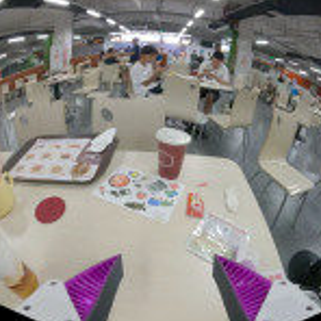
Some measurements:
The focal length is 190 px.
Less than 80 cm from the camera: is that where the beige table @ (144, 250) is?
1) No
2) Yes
2
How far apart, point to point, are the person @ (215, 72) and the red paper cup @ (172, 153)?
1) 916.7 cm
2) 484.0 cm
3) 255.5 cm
3
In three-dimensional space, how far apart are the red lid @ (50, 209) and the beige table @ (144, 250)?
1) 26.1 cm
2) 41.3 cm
1
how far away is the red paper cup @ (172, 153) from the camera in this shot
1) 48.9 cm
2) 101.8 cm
1
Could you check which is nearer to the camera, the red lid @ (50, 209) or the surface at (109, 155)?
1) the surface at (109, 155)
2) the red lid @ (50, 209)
2
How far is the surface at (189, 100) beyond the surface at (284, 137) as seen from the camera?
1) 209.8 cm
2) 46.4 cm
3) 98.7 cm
2
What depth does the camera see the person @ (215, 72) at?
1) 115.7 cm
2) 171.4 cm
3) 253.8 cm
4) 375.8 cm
3
